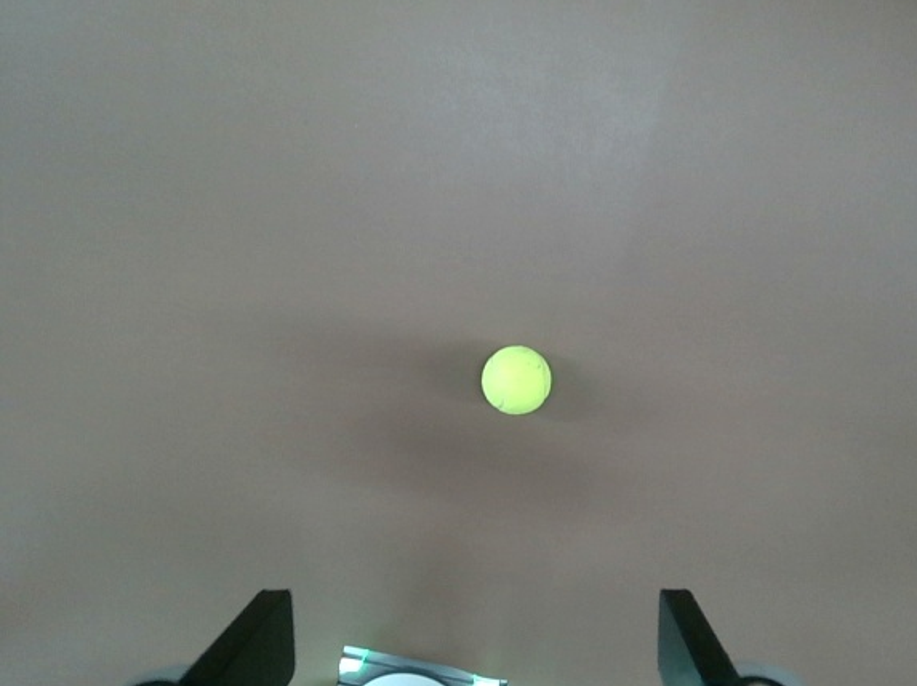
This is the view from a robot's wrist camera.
[request] I need the approach-axis distance from the fingertips to the tennis ball near (517,373). Report lengths in centimeters. Leave out the unit.
[reply] 41.7
[request] Should the end effector go left or right so it's aligned with the tennis ball near (517,373)?
[reply] right
[request] Along the gripper frame's vertical axis, how far is the tennis ball near (517,373) from where the gripper points (centimeters)? Leave out the unit. Count up as positive.
[reply] +1.8
